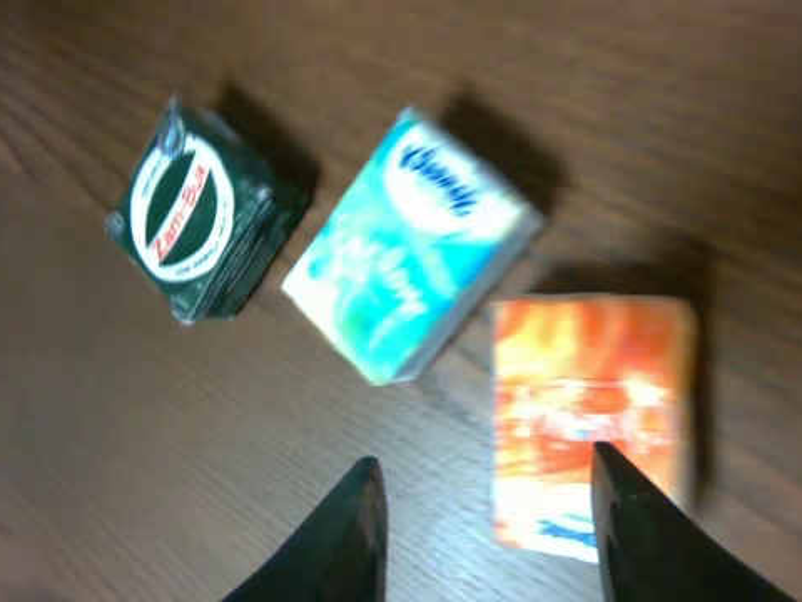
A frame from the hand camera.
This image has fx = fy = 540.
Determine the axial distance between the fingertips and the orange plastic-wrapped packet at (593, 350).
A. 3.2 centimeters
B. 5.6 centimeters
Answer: B. 5.6 centimeters
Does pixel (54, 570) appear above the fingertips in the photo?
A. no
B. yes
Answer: A. no
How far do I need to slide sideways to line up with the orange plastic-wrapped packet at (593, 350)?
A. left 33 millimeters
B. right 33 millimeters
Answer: B. right 33 millimeters
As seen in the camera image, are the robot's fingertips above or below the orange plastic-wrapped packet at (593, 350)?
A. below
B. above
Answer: A. below
